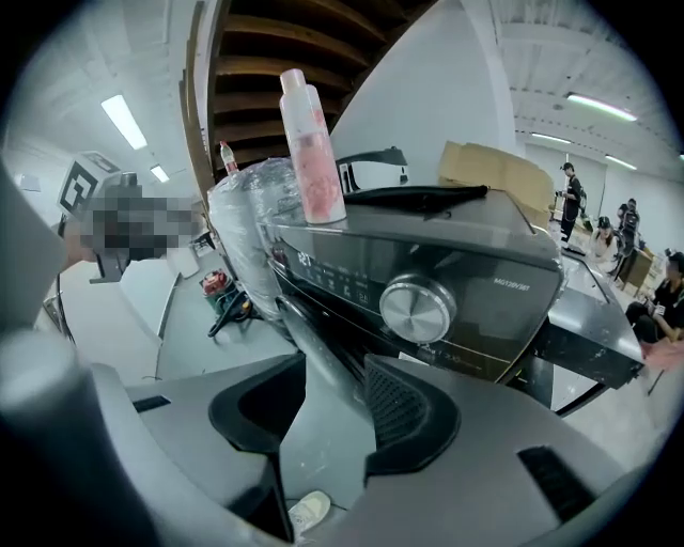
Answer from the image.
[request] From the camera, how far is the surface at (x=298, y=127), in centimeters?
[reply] Approx. 14.6 centimeters
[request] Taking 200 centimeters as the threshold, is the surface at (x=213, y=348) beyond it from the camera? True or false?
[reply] False
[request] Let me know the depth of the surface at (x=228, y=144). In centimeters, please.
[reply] Approx. 94.3 centimeters
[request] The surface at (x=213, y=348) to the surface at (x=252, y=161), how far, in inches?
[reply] Approx. 68.3 inches
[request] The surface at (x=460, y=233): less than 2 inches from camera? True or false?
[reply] False
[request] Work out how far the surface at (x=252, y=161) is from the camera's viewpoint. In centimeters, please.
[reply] Approx. 125.3 centimeters
